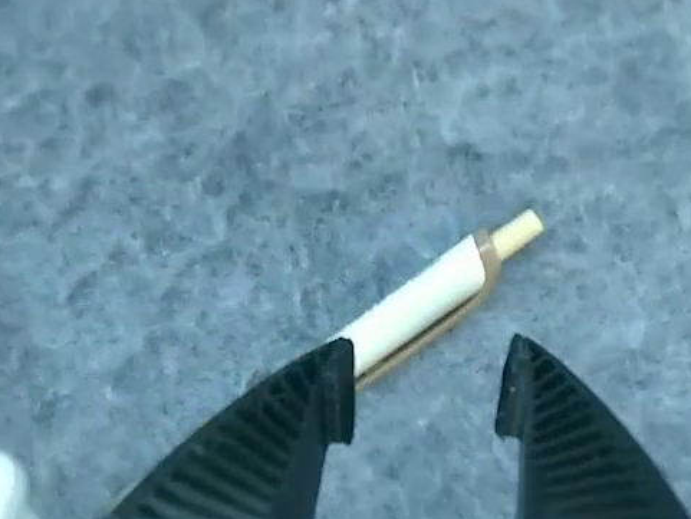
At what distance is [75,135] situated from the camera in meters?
0.160

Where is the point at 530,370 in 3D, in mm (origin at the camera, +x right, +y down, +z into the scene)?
(34, 20, 117)

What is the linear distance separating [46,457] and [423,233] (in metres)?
0.125

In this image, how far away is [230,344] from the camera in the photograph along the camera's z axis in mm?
165

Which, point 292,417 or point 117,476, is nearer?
point 292,417

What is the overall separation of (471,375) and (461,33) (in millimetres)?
77

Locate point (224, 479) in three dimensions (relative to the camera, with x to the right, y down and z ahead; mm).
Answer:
(-16, 30, 93)

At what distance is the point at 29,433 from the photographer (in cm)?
18.9

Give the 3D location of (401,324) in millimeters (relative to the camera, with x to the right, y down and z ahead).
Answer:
(12, 14, 143)

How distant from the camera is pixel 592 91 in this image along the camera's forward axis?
0.420 feet

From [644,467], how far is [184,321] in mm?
113

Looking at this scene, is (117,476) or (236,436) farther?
(117,476)

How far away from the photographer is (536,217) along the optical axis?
0.132m

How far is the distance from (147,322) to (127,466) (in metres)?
0.044

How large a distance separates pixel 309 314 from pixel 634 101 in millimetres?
87

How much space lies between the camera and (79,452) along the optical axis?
0.613 feet

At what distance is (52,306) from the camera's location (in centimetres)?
17.5

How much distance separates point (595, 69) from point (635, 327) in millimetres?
57

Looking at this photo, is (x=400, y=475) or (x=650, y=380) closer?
(x=650, y=380)

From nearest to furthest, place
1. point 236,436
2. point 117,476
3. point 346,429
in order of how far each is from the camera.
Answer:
point 236,436 < point 346,429 < point 117,476

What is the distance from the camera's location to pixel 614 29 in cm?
12.4

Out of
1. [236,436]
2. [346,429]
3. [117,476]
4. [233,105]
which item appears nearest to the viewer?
[236,436]

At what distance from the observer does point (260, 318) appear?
0.529ft
